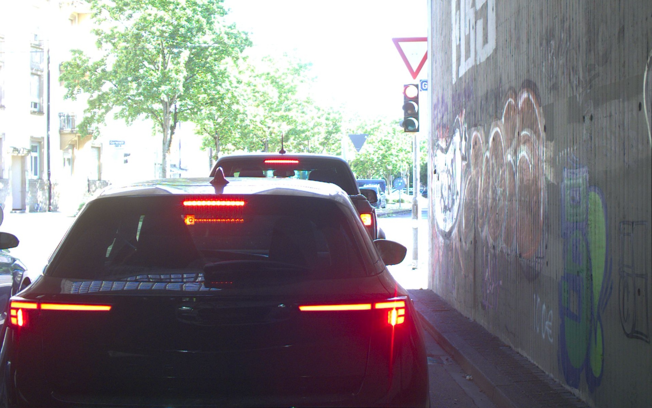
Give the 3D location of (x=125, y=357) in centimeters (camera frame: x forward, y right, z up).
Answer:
(432, -74, -58)

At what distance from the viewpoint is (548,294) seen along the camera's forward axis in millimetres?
8846

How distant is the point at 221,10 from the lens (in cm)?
5553

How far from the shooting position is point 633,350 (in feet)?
21.8

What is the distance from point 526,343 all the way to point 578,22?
303cm

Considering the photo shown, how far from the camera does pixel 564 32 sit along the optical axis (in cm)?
826

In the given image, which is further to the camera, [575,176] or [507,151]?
[507,151]

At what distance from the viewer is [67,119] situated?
6140 cm

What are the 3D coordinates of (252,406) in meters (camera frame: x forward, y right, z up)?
(4.23, -0.26, -0.74)

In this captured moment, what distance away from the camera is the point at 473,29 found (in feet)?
41.7

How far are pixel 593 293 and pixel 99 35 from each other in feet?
200

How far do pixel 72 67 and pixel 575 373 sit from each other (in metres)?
50.1

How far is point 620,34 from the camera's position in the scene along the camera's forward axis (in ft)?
22.5

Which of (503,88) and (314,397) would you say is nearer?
(314,397)

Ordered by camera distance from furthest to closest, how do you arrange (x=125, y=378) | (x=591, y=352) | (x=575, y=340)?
(x=575, y=340) → (x=591, y=352) → (x=125, y=378)

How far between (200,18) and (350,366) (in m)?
51.2

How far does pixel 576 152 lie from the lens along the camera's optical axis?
7.95 meters

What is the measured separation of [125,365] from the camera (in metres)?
4.32

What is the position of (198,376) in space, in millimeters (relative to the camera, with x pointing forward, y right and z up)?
(4270, -460, -644)

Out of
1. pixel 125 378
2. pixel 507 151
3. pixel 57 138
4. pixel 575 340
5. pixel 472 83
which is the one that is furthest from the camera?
pixel 57 138

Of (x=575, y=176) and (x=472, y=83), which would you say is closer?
(x=575, y=176)

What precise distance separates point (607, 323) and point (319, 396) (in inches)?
132

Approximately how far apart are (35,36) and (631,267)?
54577 millimetres
